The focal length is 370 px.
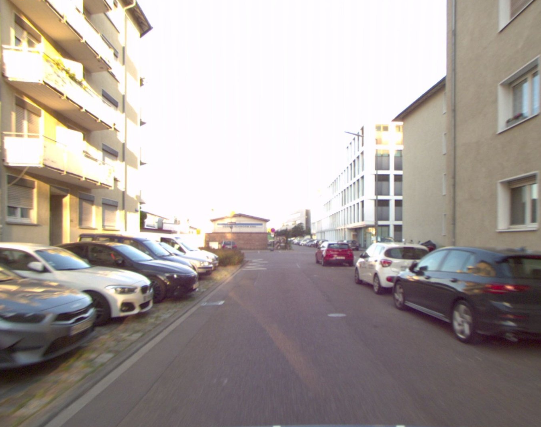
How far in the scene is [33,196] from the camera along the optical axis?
45.1 ft

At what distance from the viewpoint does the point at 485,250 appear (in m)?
12.0

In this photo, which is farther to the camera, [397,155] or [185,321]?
[397,155]

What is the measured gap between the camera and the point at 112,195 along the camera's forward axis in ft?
66.0

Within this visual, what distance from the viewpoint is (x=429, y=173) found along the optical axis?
27251 millimetres

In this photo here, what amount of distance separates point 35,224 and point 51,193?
1.60m

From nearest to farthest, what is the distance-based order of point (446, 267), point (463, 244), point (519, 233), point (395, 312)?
point (446, 267), point (395, 312), point (519, 233), point (463, 244)

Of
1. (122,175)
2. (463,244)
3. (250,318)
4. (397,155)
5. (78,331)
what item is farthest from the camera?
(397,155)

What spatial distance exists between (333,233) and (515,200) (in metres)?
68.0

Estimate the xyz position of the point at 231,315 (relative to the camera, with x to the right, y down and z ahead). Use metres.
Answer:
(-0.88, 2.35, 8.23)

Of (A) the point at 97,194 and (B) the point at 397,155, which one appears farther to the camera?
(B) the point at 397,155

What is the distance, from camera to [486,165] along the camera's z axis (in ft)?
40.0

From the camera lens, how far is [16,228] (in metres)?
12.8

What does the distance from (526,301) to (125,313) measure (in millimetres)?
6202

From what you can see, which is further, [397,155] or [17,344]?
[397,155]

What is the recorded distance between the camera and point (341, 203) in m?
68.3

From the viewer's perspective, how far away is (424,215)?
27.7 metres

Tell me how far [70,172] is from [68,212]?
103 inches

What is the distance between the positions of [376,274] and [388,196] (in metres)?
41.5

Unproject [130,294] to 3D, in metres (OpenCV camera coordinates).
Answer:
(-2.55, 1.50, 6.63)

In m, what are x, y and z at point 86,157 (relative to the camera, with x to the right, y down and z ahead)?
(-7.54, -2.23, 15.41)

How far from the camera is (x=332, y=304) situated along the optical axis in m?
9.46

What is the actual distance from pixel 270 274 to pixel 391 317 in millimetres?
10034
